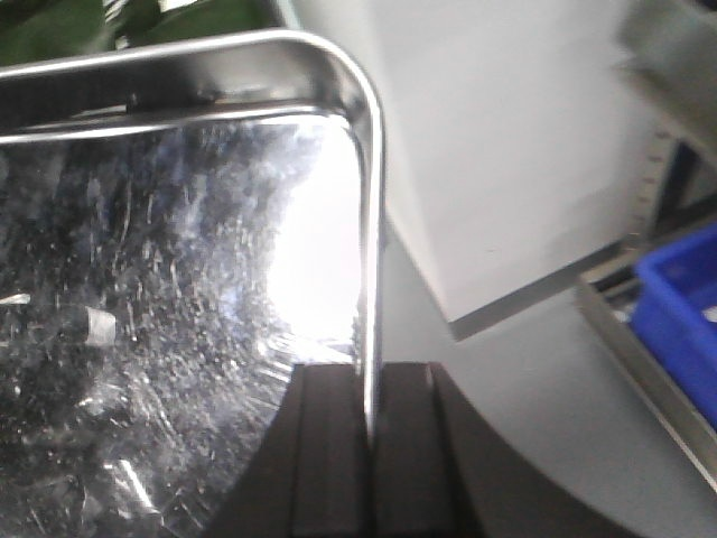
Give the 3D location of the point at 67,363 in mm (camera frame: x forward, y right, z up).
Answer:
(163, -85, -33)

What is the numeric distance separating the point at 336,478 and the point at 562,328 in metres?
1.23

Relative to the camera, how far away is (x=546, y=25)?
0.67 metres

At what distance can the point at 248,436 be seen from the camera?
148mm

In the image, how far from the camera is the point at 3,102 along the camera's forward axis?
0.17 meters

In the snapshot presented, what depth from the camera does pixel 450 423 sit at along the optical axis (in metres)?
0.09

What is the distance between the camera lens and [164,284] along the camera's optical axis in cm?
16.0

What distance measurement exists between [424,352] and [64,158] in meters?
1.13

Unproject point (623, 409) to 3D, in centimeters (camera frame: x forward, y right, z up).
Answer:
(109.5, 52.1, -31.0)

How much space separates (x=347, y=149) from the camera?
161 mm

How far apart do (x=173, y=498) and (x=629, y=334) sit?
1.02 m

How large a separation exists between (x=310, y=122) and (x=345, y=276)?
0.05 meters

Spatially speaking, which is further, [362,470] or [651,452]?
[651,452]

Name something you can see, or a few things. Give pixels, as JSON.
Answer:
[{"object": "blue bin", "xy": [686, 304]}]

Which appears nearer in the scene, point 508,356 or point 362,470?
point 362,470

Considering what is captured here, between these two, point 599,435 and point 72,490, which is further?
point 599,435

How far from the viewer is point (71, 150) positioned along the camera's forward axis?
0.579 ft

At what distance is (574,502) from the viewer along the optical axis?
0.07 meters
